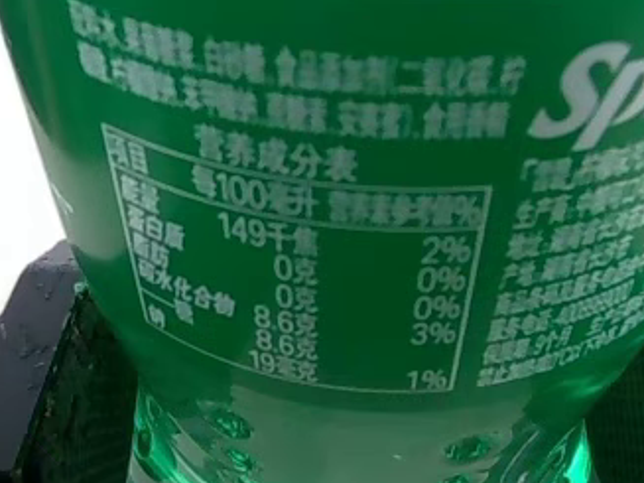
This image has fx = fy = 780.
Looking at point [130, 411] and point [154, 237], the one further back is point [130, 411].
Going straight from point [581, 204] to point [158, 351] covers 3.5 cm.
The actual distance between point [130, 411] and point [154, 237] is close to 3.2 cm.
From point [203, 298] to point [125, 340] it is 1.3 cm.
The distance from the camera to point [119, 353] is 7.9 cm.
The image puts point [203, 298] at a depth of 5.9 cm.
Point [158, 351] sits 6.5 cm from the camera.
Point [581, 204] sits 5.4 cm from the camera.
